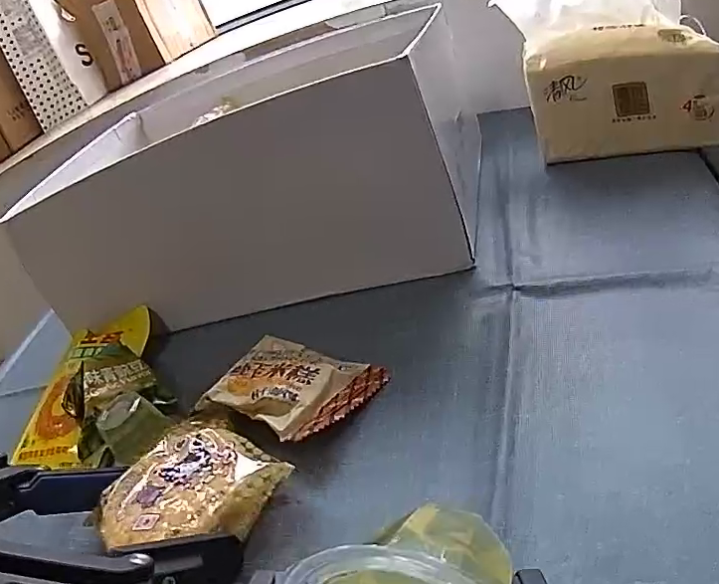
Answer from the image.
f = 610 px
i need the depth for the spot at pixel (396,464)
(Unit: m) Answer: 0.228 m
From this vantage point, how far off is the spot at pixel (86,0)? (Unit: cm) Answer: 84.5 cm
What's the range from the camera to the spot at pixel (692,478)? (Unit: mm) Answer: 175 mm
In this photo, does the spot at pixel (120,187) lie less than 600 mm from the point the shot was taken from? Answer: Yes
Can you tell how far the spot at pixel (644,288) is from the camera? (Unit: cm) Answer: 26.4 cm
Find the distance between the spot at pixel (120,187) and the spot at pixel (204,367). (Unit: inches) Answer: 4.6 in
